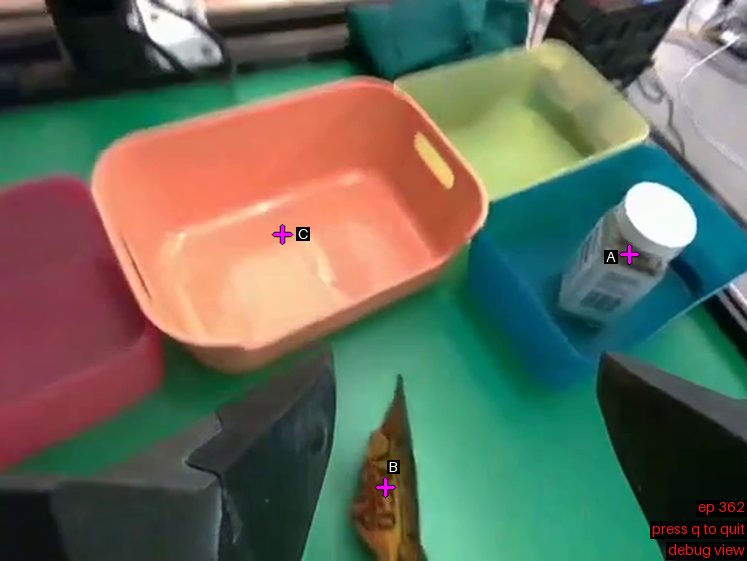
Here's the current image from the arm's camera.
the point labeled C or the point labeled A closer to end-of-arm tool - The point labeled A
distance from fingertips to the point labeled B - 5.2 in
